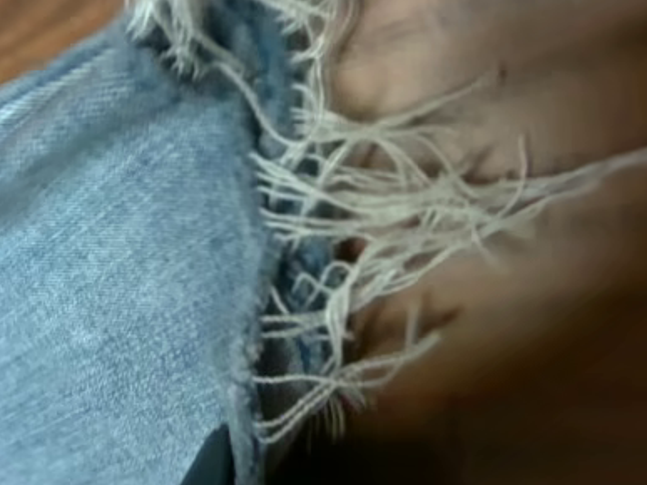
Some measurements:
Give the depth of the spot at (585, 298) relative to the camera. Answer in a sentence.
The spot at (585, 298) sits about 7.3 cm away.
What's the depth to the spot at (57, 445)? Answer in a sentence.
I'd say 10.7 cm.
What is the direct line distance between the spot at (22, 193) and the spot at (333, 34)? Tell me briefly.
Somewhere around 6.6 cm.
How much further from the lens than the spot at (387, 216) is the spot at (22, 193)? Answer in a sentence.
It's 2.0 cm deeper.
Tell me if the spot at (333, 34) is nearer to the camera than 15 cm. Reply YES or NO.
YES.
What distance separates the spot at (565, 45) from the camera? Tell me briefly.
Roughly 6.7 cm.
